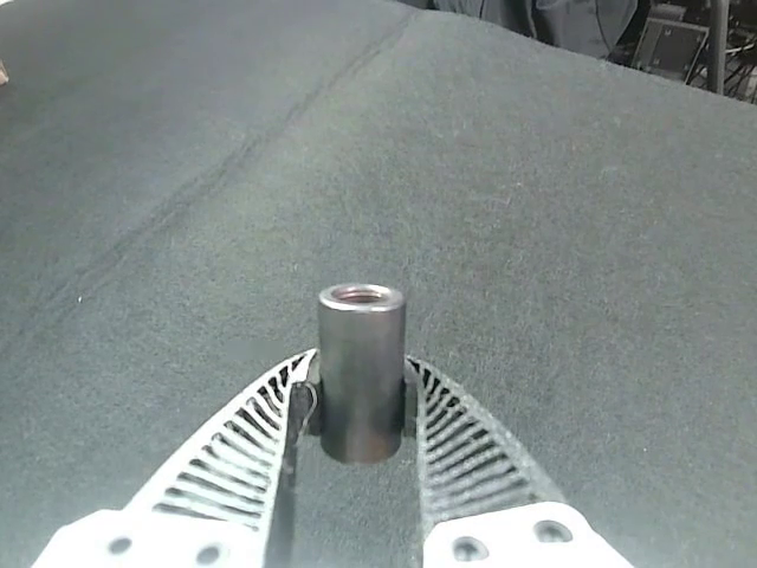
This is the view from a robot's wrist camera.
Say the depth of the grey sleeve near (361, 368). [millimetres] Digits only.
116

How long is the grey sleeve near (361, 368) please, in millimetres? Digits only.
41

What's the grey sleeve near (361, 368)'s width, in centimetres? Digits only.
1.9

